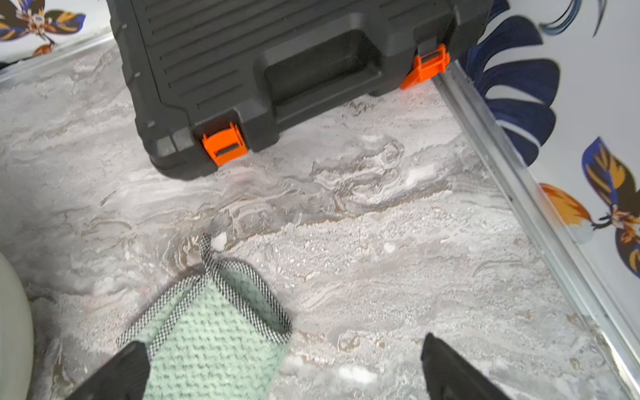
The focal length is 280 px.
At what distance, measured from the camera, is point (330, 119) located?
33.5 cm

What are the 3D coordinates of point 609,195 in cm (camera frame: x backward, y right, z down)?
(-28.8, 25.9, -0.4)

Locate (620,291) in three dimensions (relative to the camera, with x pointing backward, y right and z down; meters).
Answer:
(-0.290, 0.269, 0.077)

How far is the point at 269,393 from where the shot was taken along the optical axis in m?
0.256

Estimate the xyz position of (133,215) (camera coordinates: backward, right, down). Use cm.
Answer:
(-29.9, -21.2, 1.6)

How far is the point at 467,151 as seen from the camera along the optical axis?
32.8cm

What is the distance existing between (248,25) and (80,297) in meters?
0.320

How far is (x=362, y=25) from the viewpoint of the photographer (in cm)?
29.4

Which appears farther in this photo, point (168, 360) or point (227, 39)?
point (227, 39)

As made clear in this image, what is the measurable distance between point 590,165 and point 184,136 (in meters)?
0.380

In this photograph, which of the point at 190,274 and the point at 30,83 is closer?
the point at 190,274

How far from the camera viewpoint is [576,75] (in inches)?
11.25

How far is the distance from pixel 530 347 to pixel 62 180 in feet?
1.701

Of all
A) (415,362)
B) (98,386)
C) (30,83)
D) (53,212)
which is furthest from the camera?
(30,83)

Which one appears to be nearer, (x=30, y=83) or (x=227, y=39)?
(x=227, y=39)

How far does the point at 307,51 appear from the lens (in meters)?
0.292

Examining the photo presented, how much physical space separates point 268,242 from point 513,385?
0.247 m

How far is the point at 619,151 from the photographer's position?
274 millimetres

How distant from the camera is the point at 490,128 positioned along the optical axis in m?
0.339

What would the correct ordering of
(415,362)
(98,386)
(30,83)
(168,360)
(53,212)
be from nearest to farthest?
1. (98,386)
2. (168,360)
3. (415,362)
4. (53,212)
5. (30,83)

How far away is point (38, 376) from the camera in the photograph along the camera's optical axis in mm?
249

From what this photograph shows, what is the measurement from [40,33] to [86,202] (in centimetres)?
28.2

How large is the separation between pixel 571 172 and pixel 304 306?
292 millimetres
